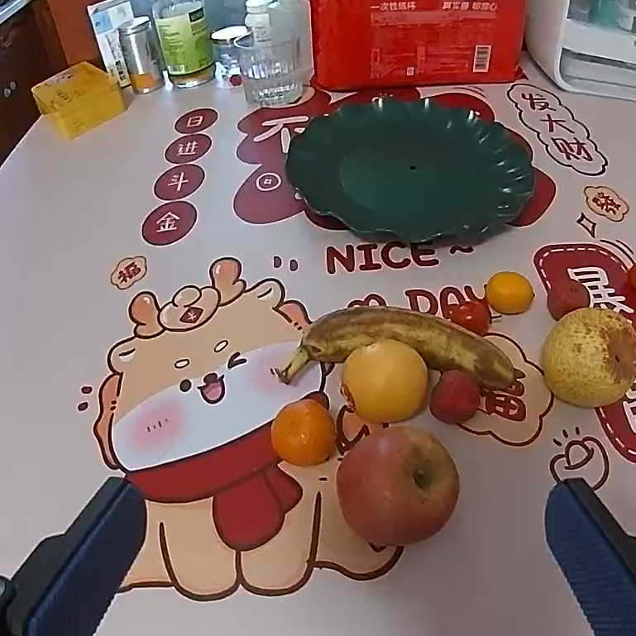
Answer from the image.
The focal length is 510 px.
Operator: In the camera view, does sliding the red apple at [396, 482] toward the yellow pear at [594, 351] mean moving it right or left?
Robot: right
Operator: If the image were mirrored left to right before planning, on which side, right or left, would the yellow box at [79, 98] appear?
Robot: right
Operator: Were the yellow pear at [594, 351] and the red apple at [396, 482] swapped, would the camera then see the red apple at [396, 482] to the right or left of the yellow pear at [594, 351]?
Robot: right
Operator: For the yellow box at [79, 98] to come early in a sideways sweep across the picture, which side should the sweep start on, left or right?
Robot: left
